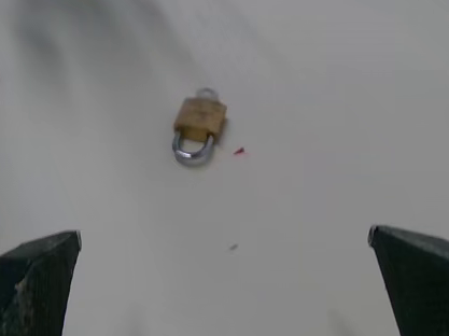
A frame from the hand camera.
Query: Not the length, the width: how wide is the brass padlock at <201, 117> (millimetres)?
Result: 23 millimetres.
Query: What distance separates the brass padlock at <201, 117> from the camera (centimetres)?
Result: 22 centimetres.
